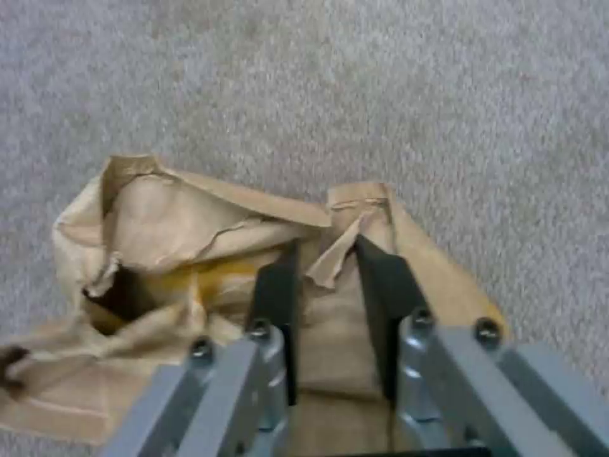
Operator: Quick one: depth of the spot at [158, 342]? (in cm) Just the number.
Robot: 11.3
Operator: How far does the camera sit from the spot at [82, 362]? (in cm) Just the number.
Robot: 11.2
Operator: Give the depth of the spot at [166, 290] relative to the camera. (in cm) Just the number.
Robot: 12.2
Operator: How far is it from the spot at [149, 149] over to the spot at [80, 223]? (in cm) Just the number.
Robot: 7.0
Operator: From the camera's point of view, how much farther is the spot at [571, 123] than the spot at [80, 223]? (in cm) Just the number.
Robot: 6.3
Operator: Does the gap between the lens and the spot at [149, 149] exceed 40 cm?
Robot: no
Operator: depth from camera for the spot at [52, 66]
(in cm) Just the number.
Robot: 18.7
